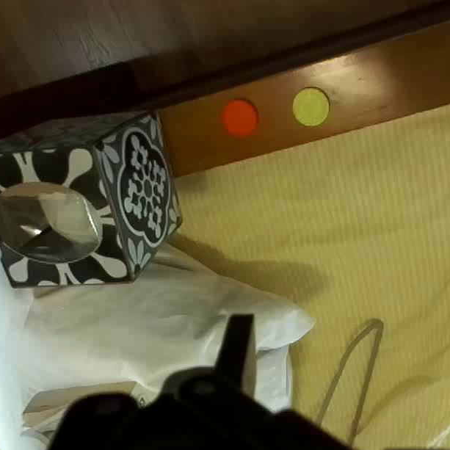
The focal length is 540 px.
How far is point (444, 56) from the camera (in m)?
0.47
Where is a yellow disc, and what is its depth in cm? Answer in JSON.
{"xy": [310, 106], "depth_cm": 50.6}
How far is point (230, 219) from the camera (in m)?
0.65
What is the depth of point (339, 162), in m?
0.59
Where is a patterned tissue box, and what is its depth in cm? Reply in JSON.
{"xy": [64, 221], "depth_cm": 46.7}
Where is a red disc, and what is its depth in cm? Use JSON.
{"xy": [239, 117], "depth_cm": 52.0}
